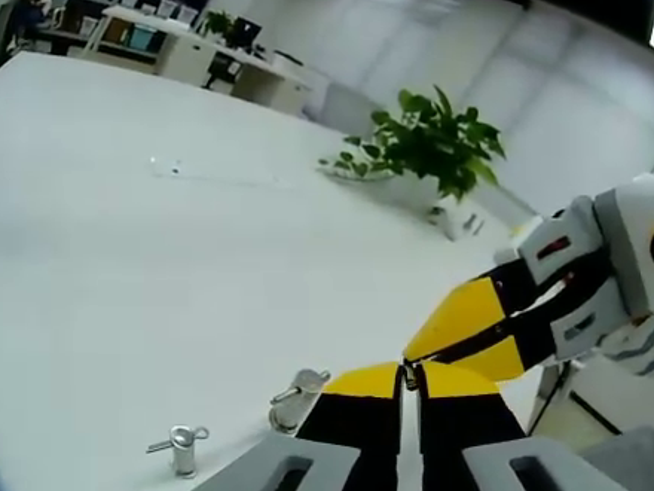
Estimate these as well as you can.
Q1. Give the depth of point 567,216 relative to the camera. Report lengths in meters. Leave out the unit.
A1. 0.13

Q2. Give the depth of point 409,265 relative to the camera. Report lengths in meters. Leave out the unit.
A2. 0.59

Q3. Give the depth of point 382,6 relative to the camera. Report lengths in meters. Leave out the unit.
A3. 3.01

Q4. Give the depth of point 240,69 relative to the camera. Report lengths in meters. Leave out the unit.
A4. 3.54

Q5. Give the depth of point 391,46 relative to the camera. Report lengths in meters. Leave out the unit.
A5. 2.91

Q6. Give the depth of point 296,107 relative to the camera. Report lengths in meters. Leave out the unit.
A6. 3.17

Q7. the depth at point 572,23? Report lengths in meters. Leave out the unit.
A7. 1.62

